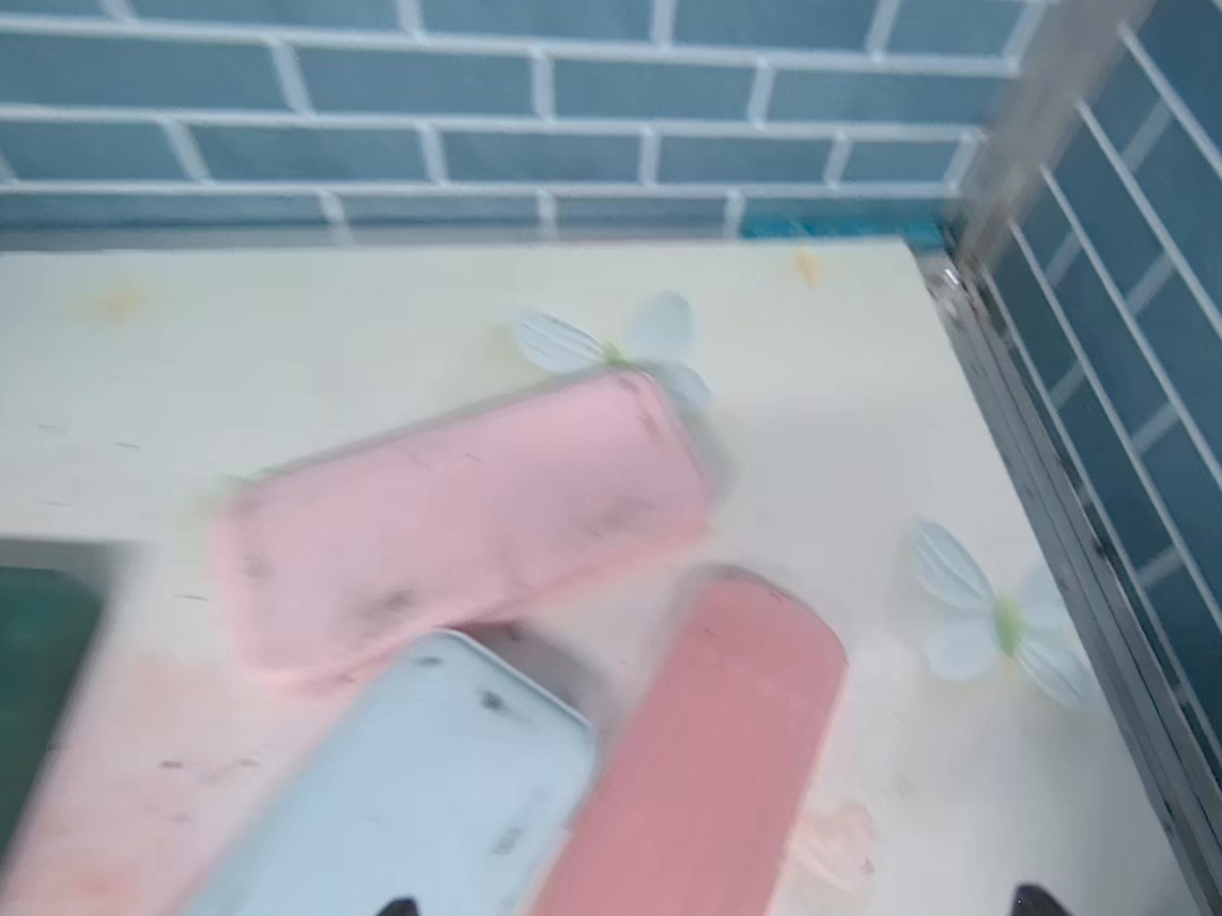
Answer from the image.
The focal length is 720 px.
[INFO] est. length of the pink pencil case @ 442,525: 0.21m
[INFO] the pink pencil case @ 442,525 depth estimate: 0.31m
